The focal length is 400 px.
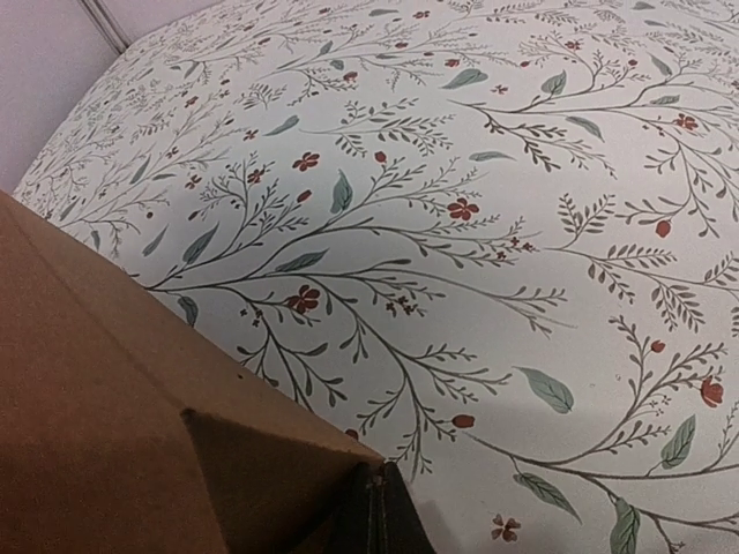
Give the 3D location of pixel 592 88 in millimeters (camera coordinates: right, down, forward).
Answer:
(143, -121, 208)

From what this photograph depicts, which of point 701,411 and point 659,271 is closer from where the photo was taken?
point 701,411

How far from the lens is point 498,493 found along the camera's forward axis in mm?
124

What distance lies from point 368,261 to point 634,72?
230 millimetres

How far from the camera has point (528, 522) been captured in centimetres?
11.5

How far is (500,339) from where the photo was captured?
0.152 m

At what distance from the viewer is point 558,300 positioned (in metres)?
0.153

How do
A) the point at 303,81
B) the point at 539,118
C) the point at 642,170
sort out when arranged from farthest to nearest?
the point at 303,81
the point at 539,118
the point at 642,170

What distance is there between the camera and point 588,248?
160 mm

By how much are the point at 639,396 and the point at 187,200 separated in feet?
0.935

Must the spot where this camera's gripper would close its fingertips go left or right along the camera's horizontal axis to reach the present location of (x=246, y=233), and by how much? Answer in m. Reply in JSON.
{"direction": "left", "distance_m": 0.073}

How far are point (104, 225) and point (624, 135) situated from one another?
381 mm

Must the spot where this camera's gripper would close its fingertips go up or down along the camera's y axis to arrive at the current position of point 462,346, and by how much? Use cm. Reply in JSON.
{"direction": "up", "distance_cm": 2.3}

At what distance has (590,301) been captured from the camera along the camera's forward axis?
0.486 ft

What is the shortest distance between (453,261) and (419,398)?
6.3 cm

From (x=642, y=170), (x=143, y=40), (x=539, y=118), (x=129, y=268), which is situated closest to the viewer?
(x=642, y=170)

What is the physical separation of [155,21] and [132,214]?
58.5 centimetres

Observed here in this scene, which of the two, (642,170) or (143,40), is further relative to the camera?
(143,40)

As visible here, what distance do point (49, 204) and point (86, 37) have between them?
0.472 m

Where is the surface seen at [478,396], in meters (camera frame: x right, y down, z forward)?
(0.041, 0.047, 0.144)

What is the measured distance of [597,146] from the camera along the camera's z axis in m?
0.185

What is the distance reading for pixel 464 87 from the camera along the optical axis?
235 millimetres

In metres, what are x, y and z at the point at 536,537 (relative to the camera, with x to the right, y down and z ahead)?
(0.059, 0.094, 0.111)

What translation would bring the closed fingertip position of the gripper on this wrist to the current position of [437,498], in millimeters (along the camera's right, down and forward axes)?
(23, 30, 35)

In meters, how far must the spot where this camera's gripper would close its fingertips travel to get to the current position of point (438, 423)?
0.056

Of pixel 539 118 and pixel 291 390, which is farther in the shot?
pixel 539 118

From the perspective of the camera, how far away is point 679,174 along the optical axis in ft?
0.534
